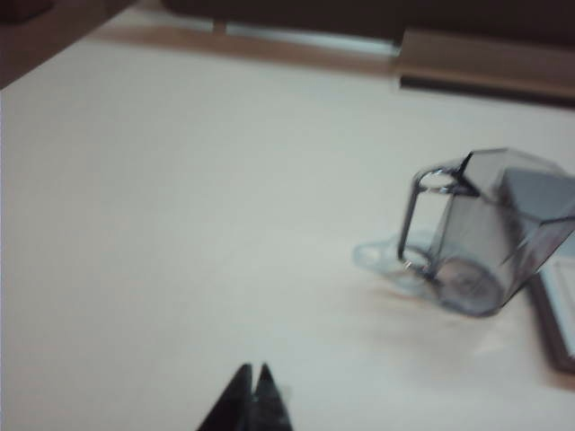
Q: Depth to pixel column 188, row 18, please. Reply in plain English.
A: That's 72.1 cm.
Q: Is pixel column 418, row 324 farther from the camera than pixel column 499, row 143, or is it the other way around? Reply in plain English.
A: Pixel column 499, row 143 is deeper.
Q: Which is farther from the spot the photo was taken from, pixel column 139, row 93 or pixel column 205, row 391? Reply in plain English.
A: Pixel column 139, row 93 is more distant.
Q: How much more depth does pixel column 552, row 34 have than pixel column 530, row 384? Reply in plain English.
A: By about 38.3 cm.
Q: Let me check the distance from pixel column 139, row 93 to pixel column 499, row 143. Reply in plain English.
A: Best guess: 47.0 cm.
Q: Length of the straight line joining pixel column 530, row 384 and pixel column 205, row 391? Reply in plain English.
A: It's about 21.3 cm.
